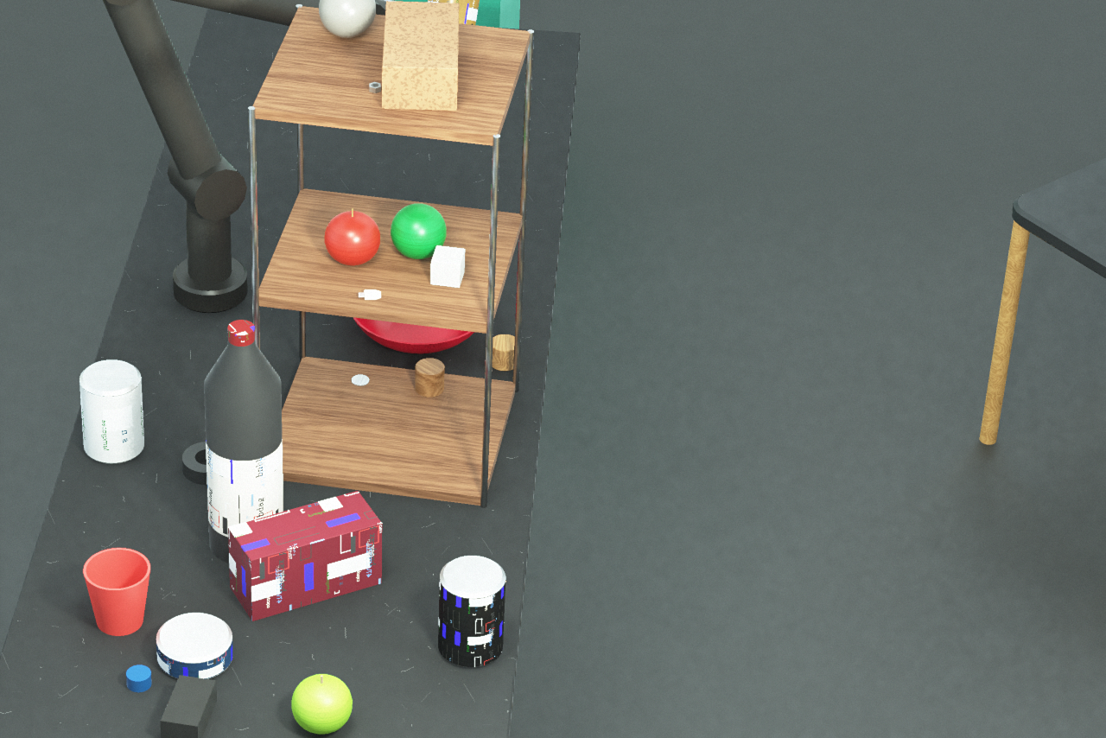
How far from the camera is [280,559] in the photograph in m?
3.341

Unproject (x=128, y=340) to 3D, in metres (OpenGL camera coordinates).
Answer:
(-0.552, 0.038, -3.818)

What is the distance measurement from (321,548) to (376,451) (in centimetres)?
28.5

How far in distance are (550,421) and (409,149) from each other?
0.779m

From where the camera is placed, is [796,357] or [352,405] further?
[796,357]

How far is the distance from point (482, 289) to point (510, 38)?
29.7 centimetres

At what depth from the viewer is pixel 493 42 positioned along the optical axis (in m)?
3.433

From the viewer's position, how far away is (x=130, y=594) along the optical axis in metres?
3.302

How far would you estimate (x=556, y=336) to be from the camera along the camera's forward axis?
506.6 cm

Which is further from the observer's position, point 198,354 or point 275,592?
point 198,354

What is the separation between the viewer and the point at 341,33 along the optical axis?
340.1cm

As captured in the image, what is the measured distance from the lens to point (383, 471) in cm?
359.2

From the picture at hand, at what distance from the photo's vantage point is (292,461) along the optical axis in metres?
3.602

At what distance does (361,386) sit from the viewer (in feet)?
12.248

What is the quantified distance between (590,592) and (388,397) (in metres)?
0.893

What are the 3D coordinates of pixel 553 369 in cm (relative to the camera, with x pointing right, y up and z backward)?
(0.1, -0.1, -498.6)

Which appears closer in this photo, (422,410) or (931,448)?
(422,410)
